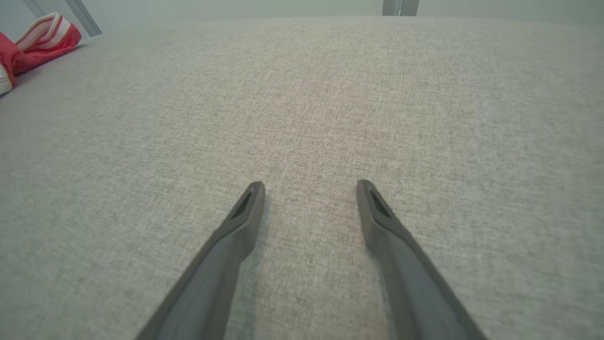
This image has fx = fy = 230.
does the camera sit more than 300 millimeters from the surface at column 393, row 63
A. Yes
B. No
B.
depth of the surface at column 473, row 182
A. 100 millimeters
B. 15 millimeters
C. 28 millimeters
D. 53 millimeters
A.
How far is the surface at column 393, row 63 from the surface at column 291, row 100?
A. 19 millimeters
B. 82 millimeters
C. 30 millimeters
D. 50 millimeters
B.
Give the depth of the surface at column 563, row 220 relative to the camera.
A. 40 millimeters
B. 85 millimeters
B.
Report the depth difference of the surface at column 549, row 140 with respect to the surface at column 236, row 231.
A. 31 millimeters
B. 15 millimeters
A.
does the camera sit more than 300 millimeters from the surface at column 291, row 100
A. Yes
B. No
B.
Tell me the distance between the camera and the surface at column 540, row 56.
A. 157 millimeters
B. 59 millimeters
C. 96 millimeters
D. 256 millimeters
A.
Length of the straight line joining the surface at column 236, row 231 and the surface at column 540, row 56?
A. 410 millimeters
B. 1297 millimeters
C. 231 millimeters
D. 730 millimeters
C.
